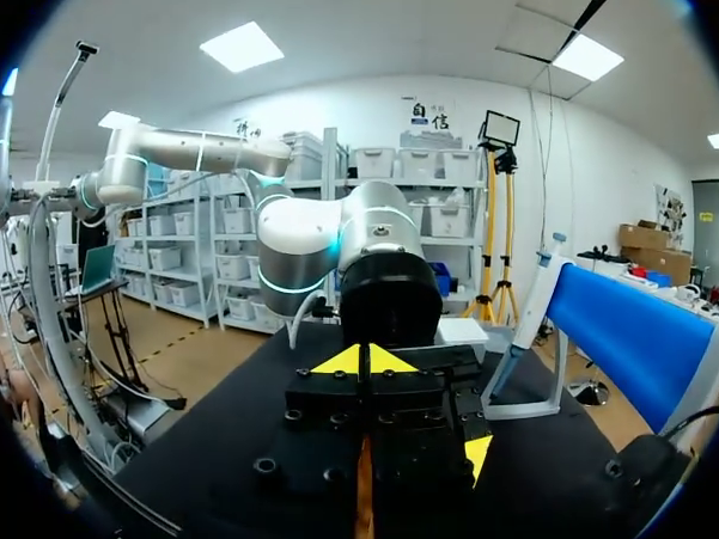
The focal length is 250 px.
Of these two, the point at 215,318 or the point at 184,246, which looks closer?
the point at 215,318

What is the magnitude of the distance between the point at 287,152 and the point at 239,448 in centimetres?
64.6

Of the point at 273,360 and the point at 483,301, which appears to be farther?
the point at 483,301

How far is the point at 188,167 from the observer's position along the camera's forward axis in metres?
0.471

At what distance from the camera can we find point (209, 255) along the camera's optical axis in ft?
8.578

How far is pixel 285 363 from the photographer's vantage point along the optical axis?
1.715ft

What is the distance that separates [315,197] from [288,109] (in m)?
1.109

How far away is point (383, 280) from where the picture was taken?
14.1 centimetres

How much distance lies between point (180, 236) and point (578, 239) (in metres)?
4.273

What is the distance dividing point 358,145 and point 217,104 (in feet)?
6.711

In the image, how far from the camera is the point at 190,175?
6.671 feet

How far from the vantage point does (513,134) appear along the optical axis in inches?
51.78

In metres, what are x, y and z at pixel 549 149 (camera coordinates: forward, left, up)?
(1.845, -1.975, 1.213)

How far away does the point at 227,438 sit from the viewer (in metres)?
0.281

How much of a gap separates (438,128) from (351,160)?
90.6 centimetres

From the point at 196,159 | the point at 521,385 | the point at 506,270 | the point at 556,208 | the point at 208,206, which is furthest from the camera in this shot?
the point at 208,206

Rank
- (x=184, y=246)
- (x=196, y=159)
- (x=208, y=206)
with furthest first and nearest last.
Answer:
(x=184, y=246), (x=208, y=206), (x=196, y=159)

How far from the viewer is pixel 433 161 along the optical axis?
166.5 centimetres

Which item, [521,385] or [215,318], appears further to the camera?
[215,318]

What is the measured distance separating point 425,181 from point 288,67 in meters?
1.806

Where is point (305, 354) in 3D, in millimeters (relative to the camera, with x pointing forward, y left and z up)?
(572, 129, -204)

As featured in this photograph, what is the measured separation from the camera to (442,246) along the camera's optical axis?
2.277 meters

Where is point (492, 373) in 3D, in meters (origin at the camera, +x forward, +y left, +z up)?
(0.450, -0.278, -0.225)
